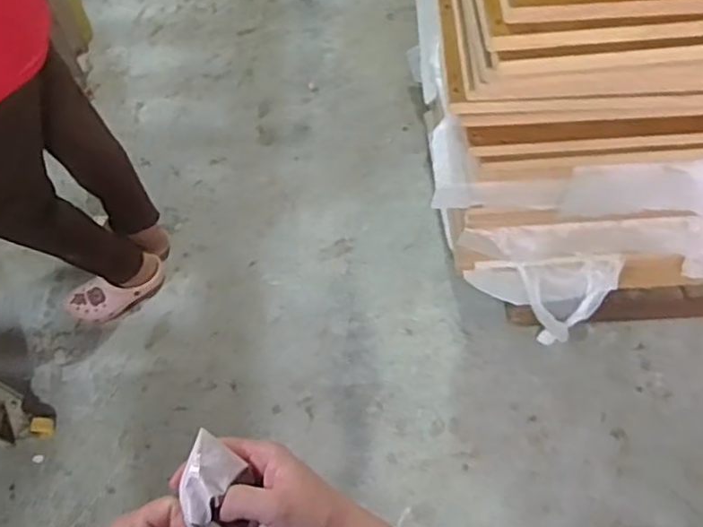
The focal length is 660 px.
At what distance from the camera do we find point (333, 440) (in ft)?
4.662

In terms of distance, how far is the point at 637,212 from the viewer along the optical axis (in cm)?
123.8

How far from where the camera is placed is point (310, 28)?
199.8 cm

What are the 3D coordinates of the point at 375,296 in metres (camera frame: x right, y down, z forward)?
(0.050, 0.080, 1.597)

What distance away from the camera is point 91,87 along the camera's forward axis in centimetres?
185.4

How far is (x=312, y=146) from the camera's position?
1813 mm

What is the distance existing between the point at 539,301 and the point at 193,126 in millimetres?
1018

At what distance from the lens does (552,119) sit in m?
1.021

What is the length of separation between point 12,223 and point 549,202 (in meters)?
0.958

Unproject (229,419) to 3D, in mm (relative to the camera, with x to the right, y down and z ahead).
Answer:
(-271, 342, 1419)

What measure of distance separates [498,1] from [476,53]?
84mm

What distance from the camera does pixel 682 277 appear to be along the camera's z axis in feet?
4.810

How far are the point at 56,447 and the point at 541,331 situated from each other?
109.7 cm

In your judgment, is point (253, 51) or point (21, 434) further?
point (253, 51)

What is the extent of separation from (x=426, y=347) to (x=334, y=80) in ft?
2.765

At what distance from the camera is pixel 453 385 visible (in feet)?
4.877

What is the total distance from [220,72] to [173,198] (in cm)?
44.7

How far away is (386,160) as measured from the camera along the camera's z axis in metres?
1.786

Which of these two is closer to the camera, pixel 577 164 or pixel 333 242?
pixel 577 164

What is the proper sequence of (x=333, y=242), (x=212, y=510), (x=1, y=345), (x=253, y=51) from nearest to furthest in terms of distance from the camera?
(x=212, y=510)
(x=1, y=345)
(x=333, y=242)
(x=253, y=51)

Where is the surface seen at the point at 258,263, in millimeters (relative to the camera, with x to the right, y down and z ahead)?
(-239, 2, 1635)

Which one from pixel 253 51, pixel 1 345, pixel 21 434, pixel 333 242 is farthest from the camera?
pixel 253 51

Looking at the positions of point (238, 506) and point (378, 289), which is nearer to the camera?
point (238, 506)
